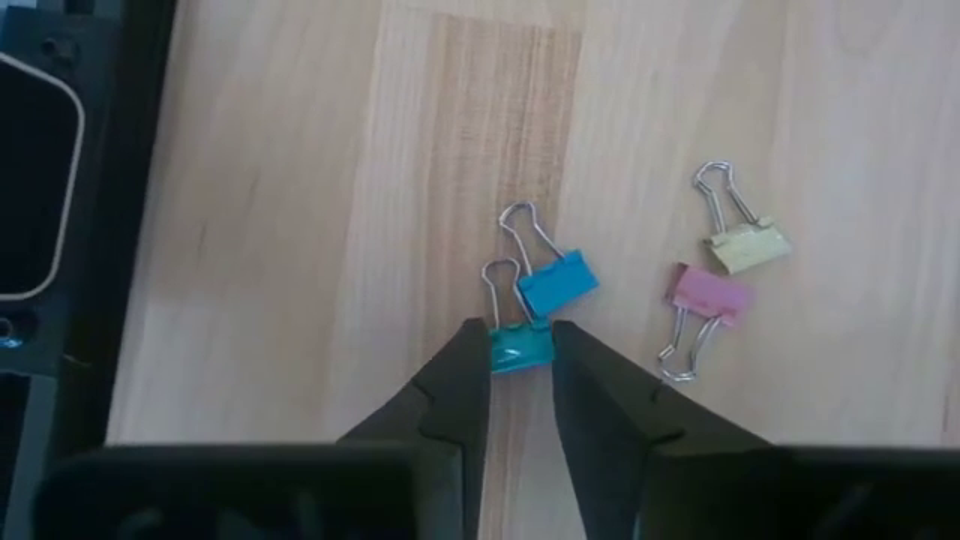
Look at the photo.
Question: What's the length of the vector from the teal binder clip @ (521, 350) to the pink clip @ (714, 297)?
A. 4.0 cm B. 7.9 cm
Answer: A.

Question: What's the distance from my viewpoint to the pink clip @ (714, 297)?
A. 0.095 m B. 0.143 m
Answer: A.

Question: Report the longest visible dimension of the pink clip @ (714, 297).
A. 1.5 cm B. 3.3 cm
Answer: A.

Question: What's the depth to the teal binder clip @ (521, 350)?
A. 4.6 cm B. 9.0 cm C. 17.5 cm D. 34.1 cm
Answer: B.

